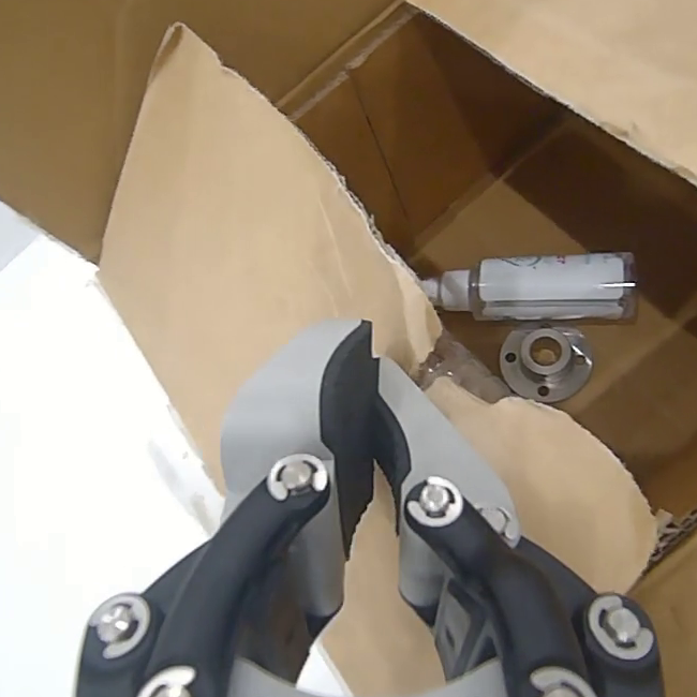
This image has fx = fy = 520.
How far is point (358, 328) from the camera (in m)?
0.11
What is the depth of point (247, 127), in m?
0.18
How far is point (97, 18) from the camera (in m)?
0.18
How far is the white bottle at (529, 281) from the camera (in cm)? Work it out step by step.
Real span ≈ 3.8 cm
Edge pixels: (529, 256), (529, 320)
Apparent span = 320 - 256 = 64 px
Distance = focal length * real span / apparent span = 520 * 3.8 / 64 = 30.9 cm
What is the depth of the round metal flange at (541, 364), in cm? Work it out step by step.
Real span ≈ 5.6 cm
Edge pixels: (500, 364), (592, 364)
Apparent span = 592 - 500 = 92 px
Distance = focal length * real span / apparent span = 520 * 5.6 / 92 = 31.7 cm
